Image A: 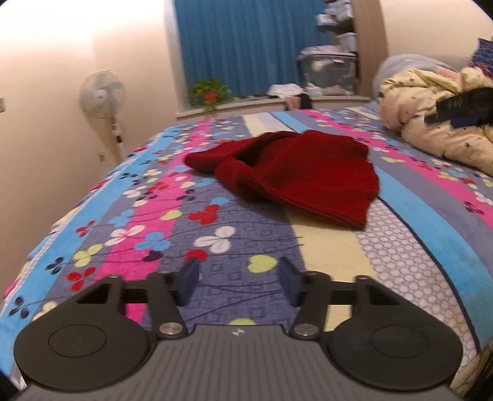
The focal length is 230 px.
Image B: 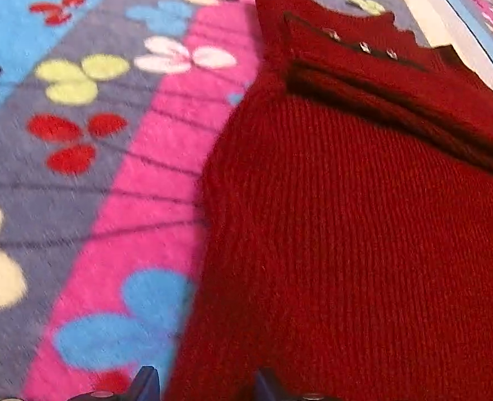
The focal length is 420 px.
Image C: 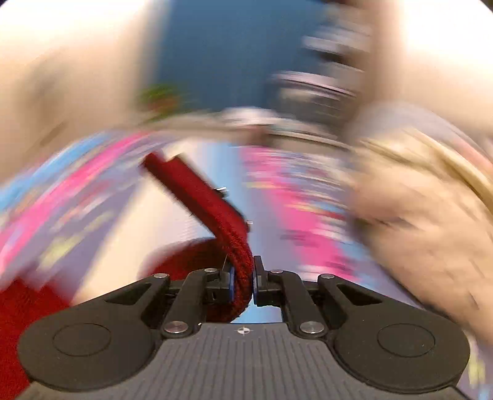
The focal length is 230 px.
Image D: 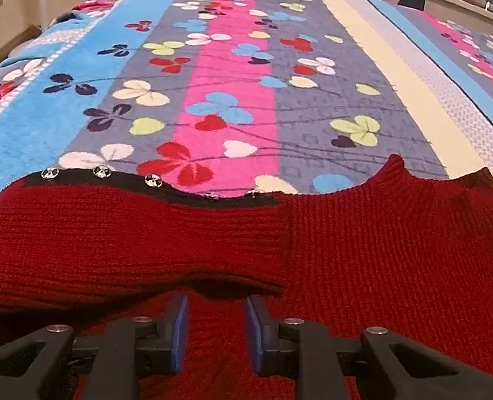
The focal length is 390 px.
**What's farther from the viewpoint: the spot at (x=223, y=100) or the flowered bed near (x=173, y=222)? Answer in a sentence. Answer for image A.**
Out of the spot at (x=223, y=100) and the flowered bed near (x=173, y=222), the one further from the camera is the spot at (x=223, y=100).

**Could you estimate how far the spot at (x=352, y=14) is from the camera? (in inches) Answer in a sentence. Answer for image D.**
The spot at (x=352, y=14) lies at roughly 37.5 in from the camera.

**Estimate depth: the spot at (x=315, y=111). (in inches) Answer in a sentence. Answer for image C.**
The depth at the spot at (x=315, y=111) is 72.2 in.

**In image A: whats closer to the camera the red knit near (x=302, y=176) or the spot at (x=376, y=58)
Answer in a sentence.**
Looking at the red knit near (x=302, y=176) and the spot at (x=376, y=58), the camera sits closer to the red knit near (x=302, y=176).

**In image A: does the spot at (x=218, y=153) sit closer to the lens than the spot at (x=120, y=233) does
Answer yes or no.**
No

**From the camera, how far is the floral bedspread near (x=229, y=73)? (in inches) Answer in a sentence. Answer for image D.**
Measured from the camera, the floral bedspread near (x=229, y=73) is 20.7 in away.

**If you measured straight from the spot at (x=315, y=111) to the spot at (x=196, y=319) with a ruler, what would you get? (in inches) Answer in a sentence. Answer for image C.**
The actual distance between the spot at (x=315, y=111) and the spot at (x=196, y=319) is close to 81.5 in.

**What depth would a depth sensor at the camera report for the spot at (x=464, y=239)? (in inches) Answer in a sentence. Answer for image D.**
Measured from the camera, the spot at (x=464, y=239) is 11.7 in away.

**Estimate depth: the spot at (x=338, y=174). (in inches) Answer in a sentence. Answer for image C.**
The distance between the camera and the spot at (x=338, y=174) comes out to 43.8 in.

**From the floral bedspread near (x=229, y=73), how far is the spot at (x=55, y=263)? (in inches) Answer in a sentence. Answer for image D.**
The distance from the floral bedspread near (x=229, y=73) to the spot at (x=55, y=263) is 16.4 in.

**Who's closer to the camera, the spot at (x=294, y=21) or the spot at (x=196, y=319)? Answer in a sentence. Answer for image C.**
Of the spot at (x=294, y=21) and the spot at (x=196, y=319), the one in front from the camera's view is the spot at (x=196, y=319).

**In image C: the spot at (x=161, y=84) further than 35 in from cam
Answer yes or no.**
Yes

